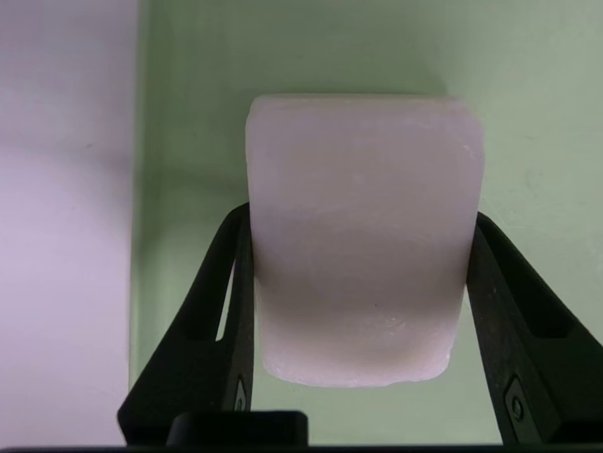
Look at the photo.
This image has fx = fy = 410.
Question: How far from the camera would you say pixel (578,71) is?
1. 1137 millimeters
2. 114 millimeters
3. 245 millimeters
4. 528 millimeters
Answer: 2

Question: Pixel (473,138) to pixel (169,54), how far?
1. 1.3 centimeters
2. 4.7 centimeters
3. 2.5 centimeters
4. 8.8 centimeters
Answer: 4

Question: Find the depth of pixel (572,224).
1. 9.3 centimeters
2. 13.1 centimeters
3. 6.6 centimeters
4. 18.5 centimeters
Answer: 2

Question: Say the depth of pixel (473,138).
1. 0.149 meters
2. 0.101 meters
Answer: 2

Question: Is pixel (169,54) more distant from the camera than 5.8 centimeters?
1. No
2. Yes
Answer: 2

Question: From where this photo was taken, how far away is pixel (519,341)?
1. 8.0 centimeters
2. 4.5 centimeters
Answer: 1

